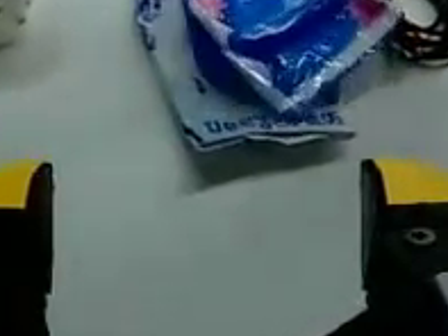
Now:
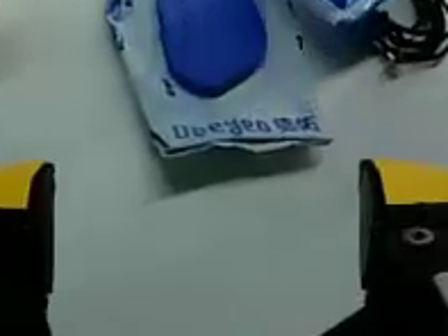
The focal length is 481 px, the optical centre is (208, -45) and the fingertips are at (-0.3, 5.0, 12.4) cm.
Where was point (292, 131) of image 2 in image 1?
[318, 125]
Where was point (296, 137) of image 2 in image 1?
[323, 131]
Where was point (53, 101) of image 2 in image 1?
[87, 98]
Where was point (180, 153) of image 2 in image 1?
[213, 146]
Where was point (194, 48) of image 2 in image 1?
[222, 48]
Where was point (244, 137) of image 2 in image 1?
[274, 131]
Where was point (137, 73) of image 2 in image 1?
[168, 72]
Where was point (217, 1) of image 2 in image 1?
[242, 3]
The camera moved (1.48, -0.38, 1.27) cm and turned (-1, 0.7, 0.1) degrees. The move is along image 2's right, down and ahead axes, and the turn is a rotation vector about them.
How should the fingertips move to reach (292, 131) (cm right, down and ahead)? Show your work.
Same point in image 1: (318, 125)
Lens distortion: too large to triangulate
Depth: about 26.1 cm
Right of the camera: about 4.8 cm
Down from the camera: about 10.1 cm
Offset = (right, down, depth) - fingertips = (4.8, 10.1, 26.1) - (-0.3, 5.0, 12.4) = (5.1, 5.1, 13.7) cm
Between the fingers? no
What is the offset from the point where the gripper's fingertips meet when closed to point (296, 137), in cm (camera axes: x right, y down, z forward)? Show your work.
Same point in image 1: (323, 131)
Lens distortion: too large to triangulate
Depth: about 25.7 cm
Right of the camera: about 5.1 cm
Down from the camera: about 10.4 cm
Offset = (right, down, depth) - fingertips = (5.1, 10.4, 25.7) - (-0.3, 5.0, 12.4) = (5.4, 5.4, 13.3) cm
Between the fingers? no
